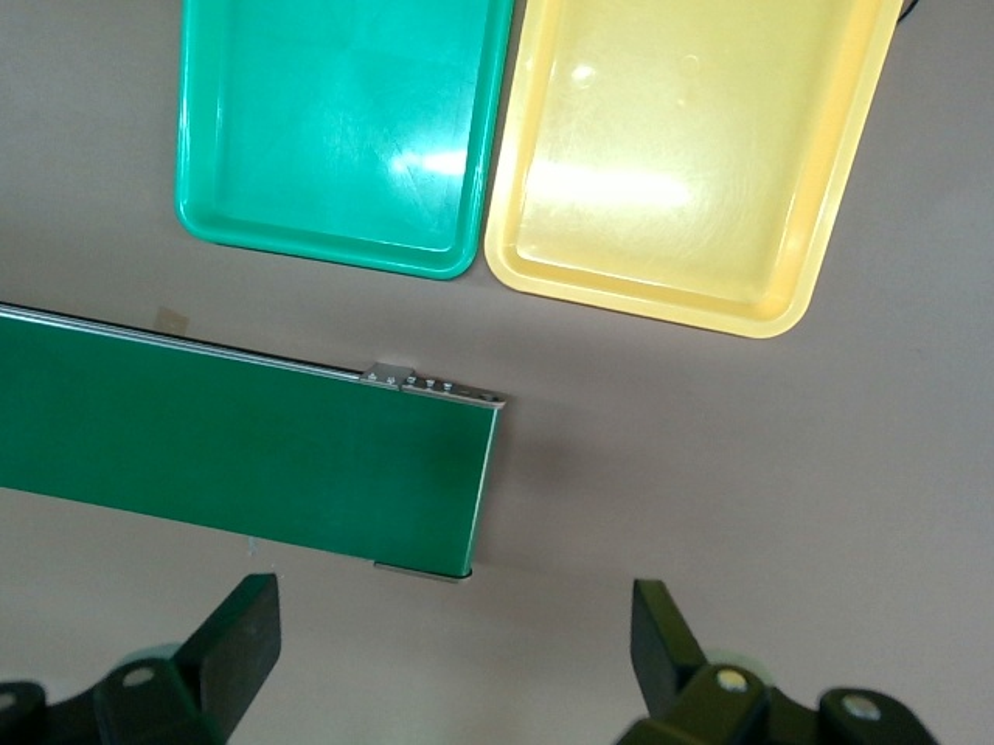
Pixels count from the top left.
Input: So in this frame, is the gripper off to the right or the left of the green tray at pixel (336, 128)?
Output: right
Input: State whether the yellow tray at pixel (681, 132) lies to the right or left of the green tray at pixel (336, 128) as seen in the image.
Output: right
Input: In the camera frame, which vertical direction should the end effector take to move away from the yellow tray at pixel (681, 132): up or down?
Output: down
